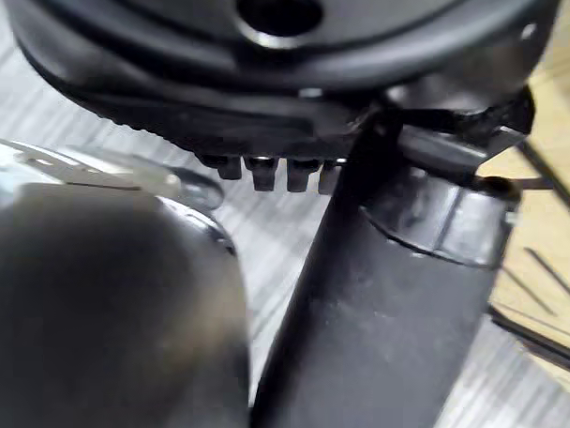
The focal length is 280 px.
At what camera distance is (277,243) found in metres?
0.625

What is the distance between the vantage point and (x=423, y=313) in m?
0.047

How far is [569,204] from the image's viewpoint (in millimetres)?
231

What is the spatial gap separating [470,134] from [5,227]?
134 mm

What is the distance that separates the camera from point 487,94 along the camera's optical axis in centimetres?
4.5

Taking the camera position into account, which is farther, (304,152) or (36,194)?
(36,194)

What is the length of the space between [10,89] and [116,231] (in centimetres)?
61.2

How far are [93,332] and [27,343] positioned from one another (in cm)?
1.3

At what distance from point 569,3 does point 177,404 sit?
8.19 inches

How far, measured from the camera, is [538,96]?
0.168 meters

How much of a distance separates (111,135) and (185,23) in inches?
23.55

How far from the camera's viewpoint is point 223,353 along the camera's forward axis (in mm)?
84

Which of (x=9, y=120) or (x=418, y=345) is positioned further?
(x=9, y=120)

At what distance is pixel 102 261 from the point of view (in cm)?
9.4

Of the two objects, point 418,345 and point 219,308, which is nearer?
point 418,345

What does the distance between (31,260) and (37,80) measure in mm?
600

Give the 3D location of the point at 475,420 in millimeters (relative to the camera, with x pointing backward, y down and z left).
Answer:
(-831, 653, -603)

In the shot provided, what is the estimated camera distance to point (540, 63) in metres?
0.150

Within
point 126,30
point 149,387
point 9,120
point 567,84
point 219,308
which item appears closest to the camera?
point 126,30

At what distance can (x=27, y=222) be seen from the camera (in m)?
0.100

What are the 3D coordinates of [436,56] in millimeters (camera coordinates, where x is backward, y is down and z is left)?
(-40, -22, -21)

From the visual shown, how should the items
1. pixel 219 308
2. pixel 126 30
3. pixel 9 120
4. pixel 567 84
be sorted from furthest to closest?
1. pixel 9 120
2. pixel 567 84
3. pixel 219 308
4. pixel 126 30

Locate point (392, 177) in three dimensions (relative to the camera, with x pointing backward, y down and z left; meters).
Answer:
(-0.048, -0.006, -0.018)
